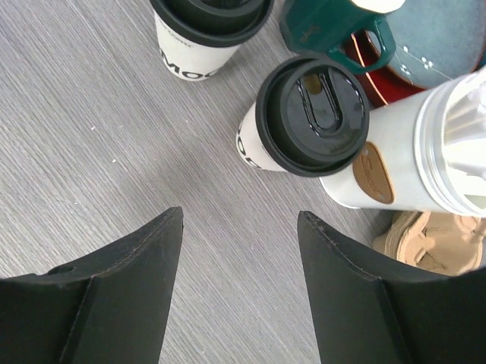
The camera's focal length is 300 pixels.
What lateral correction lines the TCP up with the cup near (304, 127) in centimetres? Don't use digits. Four centimetres right
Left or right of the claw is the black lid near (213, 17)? Left
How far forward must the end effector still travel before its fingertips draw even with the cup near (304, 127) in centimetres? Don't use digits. Seven centimetres
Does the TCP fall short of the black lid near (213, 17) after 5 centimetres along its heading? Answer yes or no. Yes
